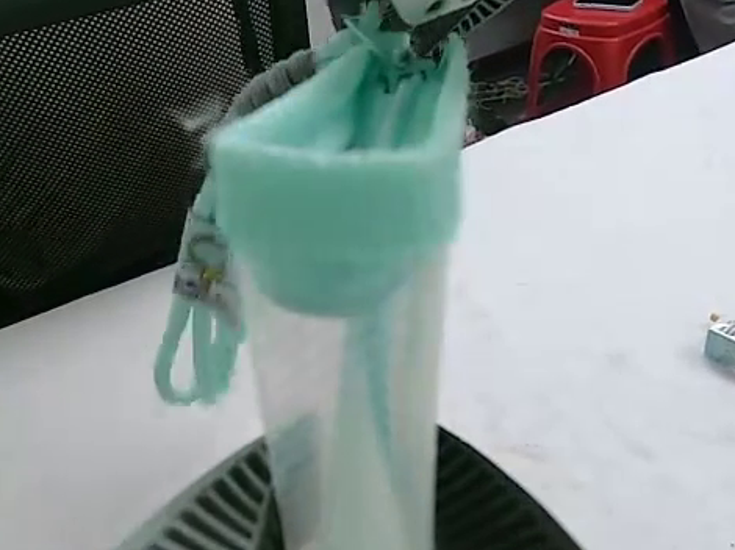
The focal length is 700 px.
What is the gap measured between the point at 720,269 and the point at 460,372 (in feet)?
0.45

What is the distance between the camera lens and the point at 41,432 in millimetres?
379

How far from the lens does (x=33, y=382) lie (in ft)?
1.35

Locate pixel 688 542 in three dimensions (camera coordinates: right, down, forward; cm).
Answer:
(11.3, 9.4, 24.6)

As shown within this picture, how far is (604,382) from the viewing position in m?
0.31

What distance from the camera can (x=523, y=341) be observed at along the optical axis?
34.2 centimetres

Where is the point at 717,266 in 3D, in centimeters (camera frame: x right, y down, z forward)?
(17.1, -0.4, 34.8)

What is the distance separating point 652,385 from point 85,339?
0.32m

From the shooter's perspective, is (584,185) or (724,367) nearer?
(724,367)

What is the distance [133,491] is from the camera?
0.33 meters

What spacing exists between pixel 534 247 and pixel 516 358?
0.09 meters

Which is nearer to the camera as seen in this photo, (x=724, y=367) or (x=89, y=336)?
(x=724, y=367)

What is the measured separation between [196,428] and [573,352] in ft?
0.62

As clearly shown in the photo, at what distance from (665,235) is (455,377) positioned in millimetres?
141

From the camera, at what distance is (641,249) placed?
0.37 m

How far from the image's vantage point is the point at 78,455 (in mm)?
359

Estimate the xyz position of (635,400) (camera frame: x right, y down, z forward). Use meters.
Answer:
(0.113, 0.053, 0.298)

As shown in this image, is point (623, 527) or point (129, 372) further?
point (129, 372)

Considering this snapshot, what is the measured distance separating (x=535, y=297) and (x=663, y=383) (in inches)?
3.23

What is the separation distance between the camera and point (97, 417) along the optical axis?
37.6 centimetres

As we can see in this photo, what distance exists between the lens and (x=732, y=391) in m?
0.29
